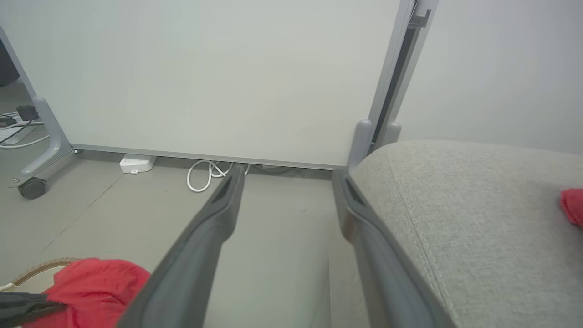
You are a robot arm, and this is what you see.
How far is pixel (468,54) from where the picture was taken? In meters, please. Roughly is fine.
0.49 meters.
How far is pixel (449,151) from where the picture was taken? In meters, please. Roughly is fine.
0.28 meters.
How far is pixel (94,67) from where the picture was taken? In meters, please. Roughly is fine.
0.56 meters.
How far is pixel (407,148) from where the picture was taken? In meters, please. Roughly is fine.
0.31 meters.
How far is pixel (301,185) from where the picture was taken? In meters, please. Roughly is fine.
0.73 meters.
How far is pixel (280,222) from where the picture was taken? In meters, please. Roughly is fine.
0.61 meters.
